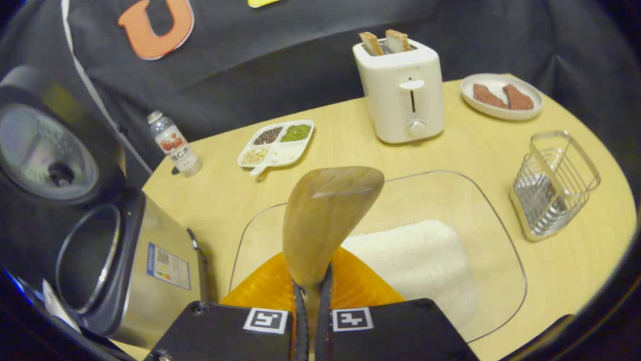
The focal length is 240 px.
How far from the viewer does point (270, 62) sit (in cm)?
55.6

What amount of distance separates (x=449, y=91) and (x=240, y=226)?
0.57 m

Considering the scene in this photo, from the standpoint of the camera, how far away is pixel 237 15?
1.458ft

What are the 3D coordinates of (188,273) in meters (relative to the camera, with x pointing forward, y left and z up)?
(0.232, 0.162, -0.139)

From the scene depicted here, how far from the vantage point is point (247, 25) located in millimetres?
471

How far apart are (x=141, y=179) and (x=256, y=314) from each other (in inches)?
36.36

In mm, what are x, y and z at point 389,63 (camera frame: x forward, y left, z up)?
(278, -102, 187)

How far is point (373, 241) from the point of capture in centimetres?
26.0

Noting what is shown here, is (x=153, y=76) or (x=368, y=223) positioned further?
(x=153, y=76)

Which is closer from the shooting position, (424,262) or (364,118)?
(424,262)

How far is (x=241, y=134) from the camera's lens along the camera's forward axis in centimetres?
60.2

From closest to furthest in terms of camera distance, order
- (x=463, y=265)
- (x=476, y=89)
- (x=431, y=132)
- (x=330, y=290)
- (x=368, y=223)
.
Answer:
(x=330, y=290) < (x=463, y=265) < (x=368, y=223) < (x=431, y=132) < (x=476, y=89)

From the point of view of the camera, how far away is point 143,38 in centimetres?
41.7

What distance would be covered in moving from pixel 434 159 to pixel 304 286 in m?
0.31

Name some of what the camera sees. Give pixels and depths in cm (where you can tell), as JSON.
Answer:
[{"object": "plate", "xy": [502, 96]}, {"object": "small bottle", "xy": [173, 144], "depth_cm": 43.4}, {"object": "clear glass tray", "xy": [494, 229]}, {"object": "open cooker", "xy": [133, 263], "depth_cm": 15.3}, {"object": "white toaster", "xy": [401, 91], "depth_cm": 29.7}, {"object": "wire chopstick holder", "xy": [552, 183]}]

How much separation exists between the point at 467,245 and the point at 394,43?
373mm

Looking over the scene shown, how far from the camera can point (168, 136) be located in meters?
0.42

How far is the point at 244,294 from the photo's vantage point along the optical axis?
8.7 cm
